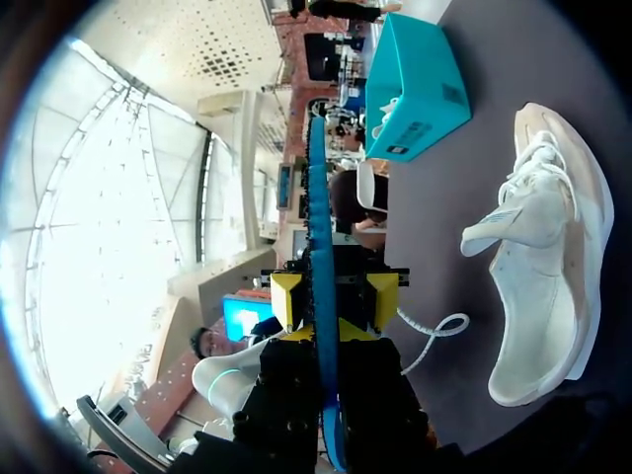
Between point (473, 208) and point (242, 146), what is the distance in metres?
7.64

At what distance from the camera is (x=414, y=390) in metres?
0.42

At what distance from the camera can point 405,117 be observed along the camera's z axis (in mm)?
326

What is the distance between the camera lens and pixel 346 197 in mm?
1792

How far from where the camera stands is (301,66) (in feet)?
15.21

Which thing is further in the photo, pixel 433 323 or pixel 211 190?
pixel 211 190

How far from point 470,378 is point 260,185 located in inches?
327.30

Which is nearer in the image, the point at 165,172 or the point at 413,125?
the point at 413,125

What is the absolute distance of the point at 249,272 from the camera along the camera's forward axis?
7.40 meters

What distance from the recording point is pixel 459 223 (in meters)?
0.34

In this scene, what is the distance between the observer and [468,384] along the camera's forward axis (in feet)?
0.77

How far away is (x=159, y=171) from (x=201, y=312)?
4799mm

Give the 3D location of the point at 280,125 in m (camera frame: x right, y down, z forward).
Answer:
(-1.747, -4.109, 6.351)

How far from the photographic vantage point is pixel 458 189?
1.129ft

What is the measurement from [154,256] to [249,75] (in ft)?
21.00

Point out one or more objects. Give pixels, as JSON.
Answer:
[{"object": "insole", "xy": [319, 197]}]

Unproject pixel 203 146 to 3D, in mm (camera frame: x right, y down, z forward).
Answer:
(-5068, -3844, 6551)

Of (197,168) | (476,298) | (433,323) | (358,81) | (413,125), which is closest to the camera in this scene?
(476,298)
